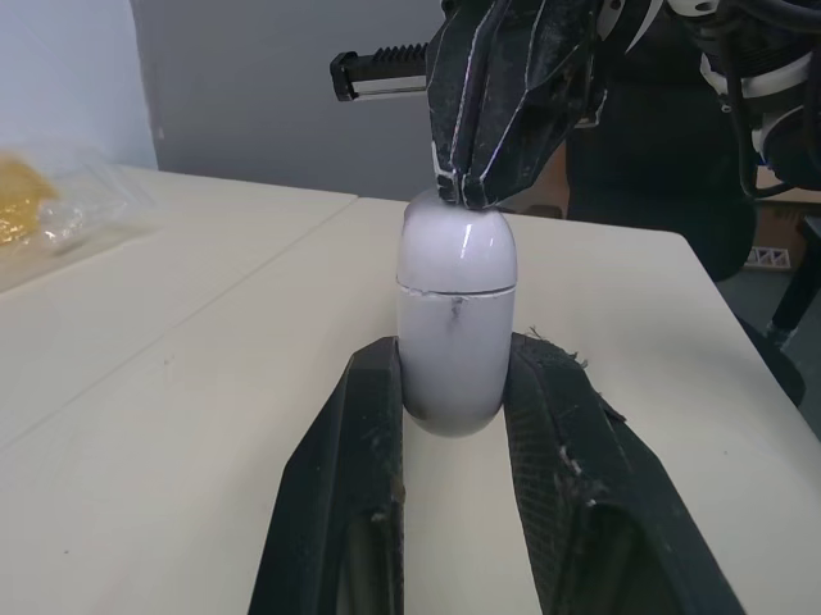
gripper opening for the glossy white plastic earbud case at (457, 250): 1.9cm.
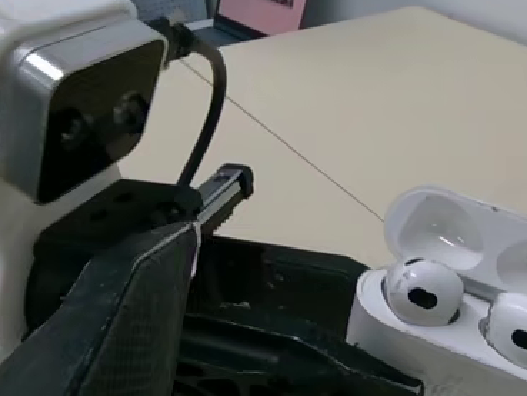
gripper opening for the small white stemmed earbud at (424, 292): 1.7cm.
